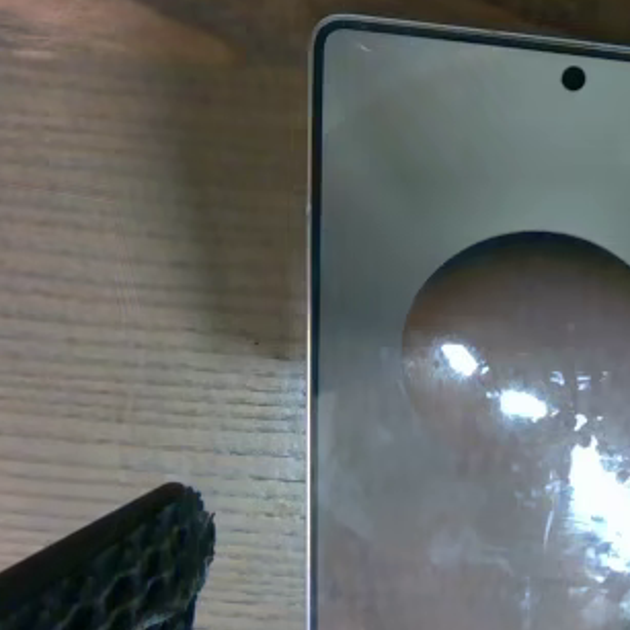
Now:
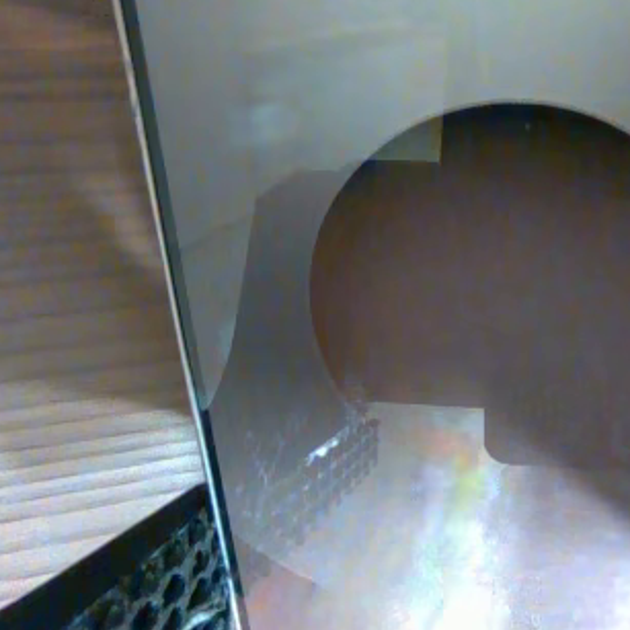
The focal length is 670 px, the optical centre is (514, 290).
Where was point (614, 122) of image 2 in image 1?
moved
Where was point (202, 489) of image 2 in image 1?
on the gripper
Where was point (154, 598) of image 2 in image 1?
on the gripper
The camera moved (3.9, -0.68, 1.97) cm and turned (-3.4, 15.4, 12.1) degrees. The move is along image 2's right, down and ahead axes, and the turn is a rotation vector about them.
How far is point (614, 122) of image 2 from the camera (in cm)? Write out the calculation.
Same point in image 1: it moved, so can't triangulate
Depth by eye ≈ 6.4 cm
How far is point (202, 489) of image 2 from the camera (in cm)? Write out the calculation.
Same point in image 1: it moves with the camera, so can't triangulate
Depth by eye ≈ 9.1 cm
